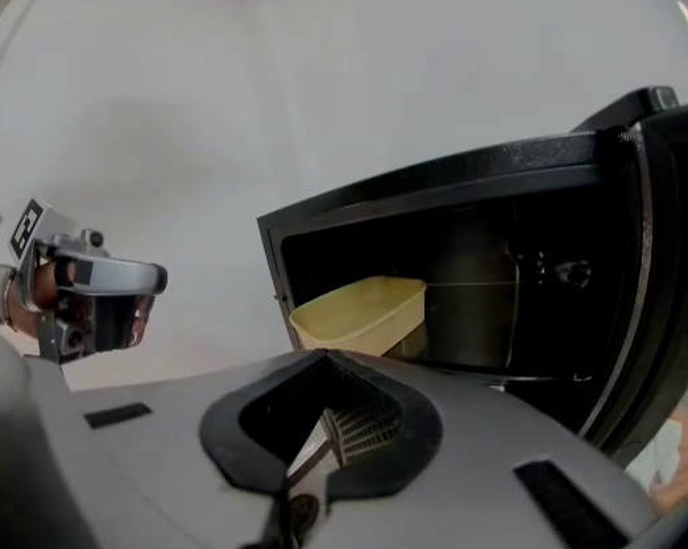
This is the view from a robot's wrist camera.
the spot at pixel (345, 88) → the open black box-shaped fridge seen at (436, 194) length: 562 millimeters
the open black box-shaped fridge seen at (436, 194) vs the spot at pixel (187, 117) farther: the spot at pixel (187, 117)
the spot at pixel (164, 325)–the spot at pixel (261, 354) distance: 301 millimeters
viewer distance to the spot at pixel (164, 325): 372 millimeters
far object the spot at pixel (345, 88) vs the spot at pixel (261, 354): the spot at pixel (261, 354)
camera depth of the spot at pixel (219, 362): 478 millimeters
spatial distance the spot at pixel (468, 187) to the spot at pixel (187, 117): 701 millimeters
